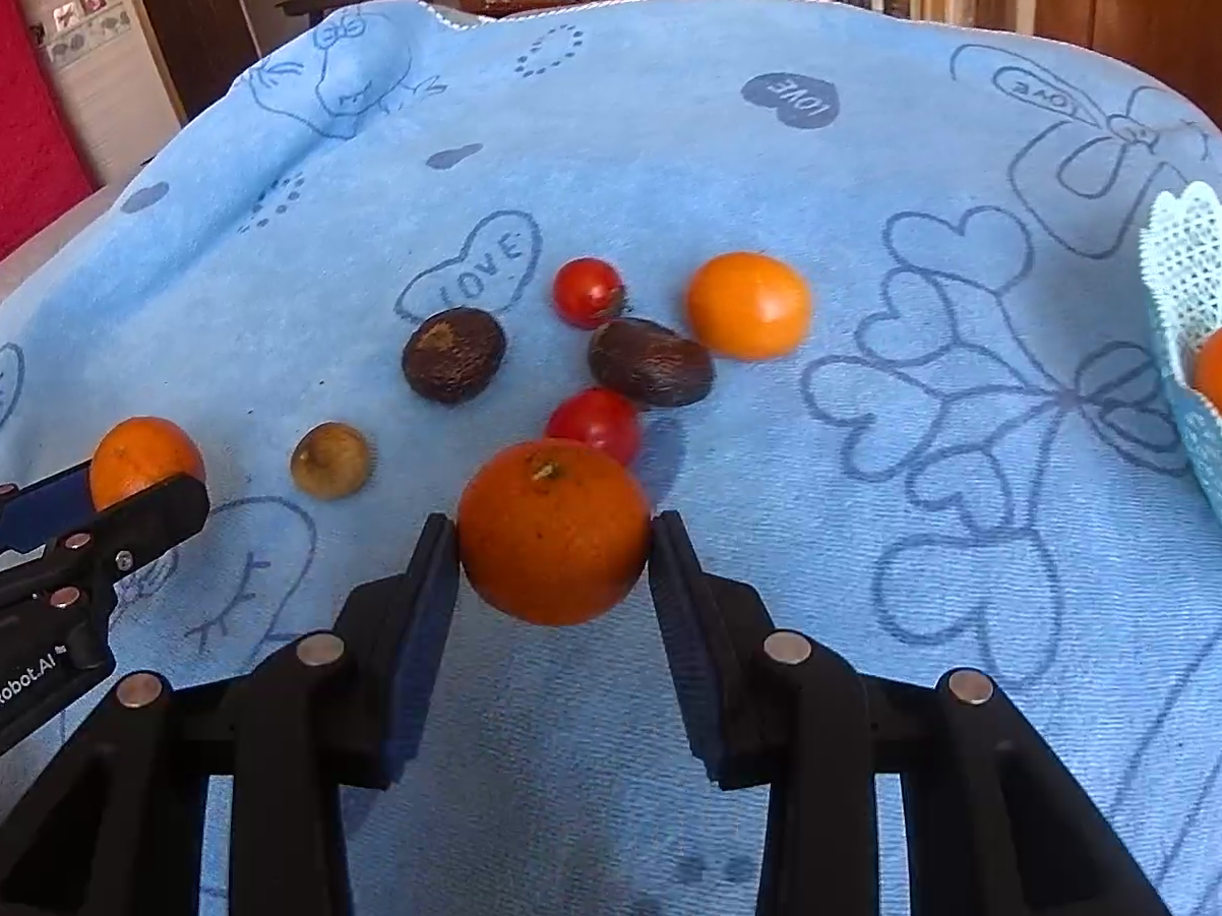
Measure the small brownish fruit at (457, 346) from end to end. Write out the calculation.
Physical size ≈ 3.6 cm
Endpoints: (431, 399), (476, 309)
Size in pixels = √((476 − 431)² + (399 − 309)²) = 101 px
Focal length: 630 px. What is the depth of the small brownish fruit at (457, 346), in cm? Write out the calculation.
Distance = focal length × physical size ÷ size in pixels = 630 × 3.6 ÷ 101 = 22.5 cm
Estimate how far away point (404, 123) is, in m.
0.414
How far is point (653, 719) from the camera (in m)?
0.135
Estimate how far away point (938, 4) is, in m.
0.819
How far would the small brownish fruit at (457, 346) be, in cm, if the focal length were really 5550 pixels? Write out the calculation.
Distance = focal length × physical size ÷ size in pixels = 5550 × 3.6 ÷ 101 = 197.8 cm
